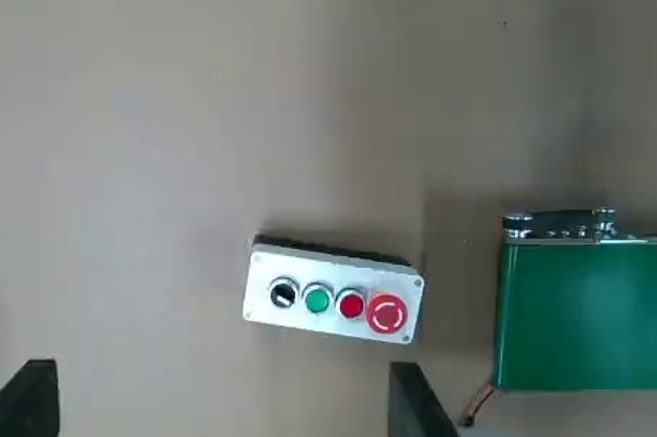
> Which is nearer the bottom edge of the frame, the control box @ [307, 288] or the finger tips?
The finger tips are closer to the bottom edge than the control box @ [307, 288].
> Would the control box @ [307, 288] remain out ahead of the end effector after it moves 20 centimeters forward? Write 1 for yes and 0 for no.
1
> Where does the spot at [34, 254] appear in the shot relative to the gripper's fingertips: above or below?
The spot at [34, 254] appears above the gripper's fingertips in the shot.
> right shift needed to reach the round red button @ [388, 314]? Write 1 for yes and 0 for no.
1
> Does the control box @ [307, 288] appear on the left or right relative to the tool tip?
Confirmed: right.
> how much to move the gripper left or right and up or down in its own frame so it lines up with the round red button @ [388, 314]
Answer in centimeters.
The gripper should go 12.6 centimeters to the right and 11.4 centimeters down.
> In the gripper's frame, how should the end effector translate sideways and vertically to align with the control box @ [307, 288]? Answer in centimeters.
The alignment correction needed for the control box @ [307, 288] in the gripper's frame is 5.0 centimeters to the right and 9.3 centimeters down.
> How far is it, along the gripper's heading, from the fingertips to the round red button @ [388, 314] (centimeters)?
Roughly 36.2 centimeters.
